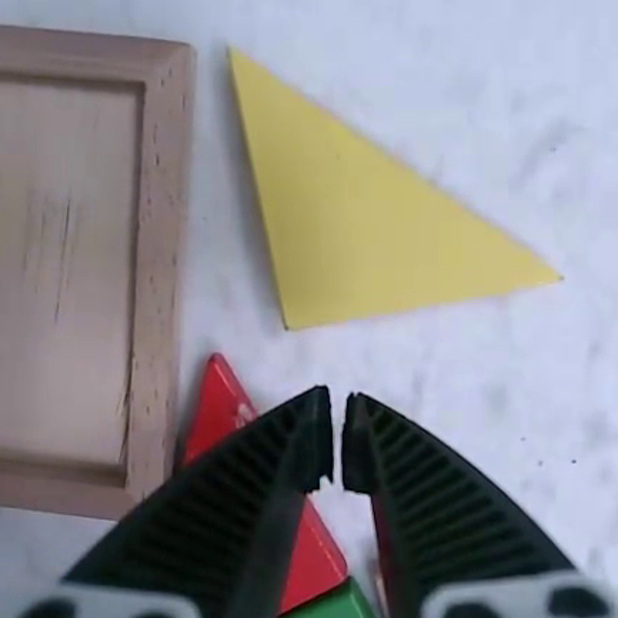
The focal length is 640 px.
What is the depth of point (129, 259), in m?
0.166
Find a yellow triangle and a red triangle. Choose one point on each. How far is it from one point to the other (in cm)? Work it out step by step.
Yellow triangle: pixel (368, 241), depth: about 15.7 cm
Red triangle: pixel (226, 410), depth: about 16.4 cm
Offset across the image: about 5.6 cm
Depth offset = 16.4 - 15.7 = 0.7 cm
Distance = sqrt(offset across the image^2 + depth offset^2) = sqrt(5.6^2 + 0.7^2) = 5.6 cm
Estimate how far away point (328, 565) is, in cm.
17.0
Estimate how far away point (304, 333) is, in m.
0.169
